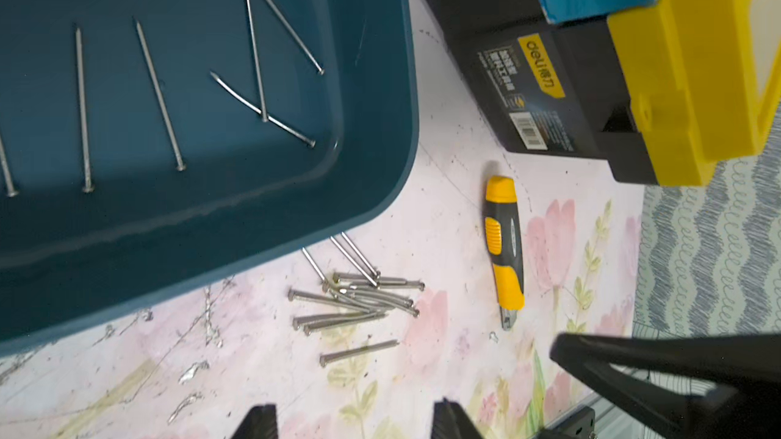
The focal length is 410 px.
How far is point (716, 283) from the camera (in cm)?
61.3
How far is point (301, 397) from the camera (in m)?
0.29
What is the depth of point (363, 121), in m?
0.27
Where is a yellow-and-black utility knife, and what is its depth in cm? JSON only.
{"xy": [503, 224], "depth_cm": 37.7}
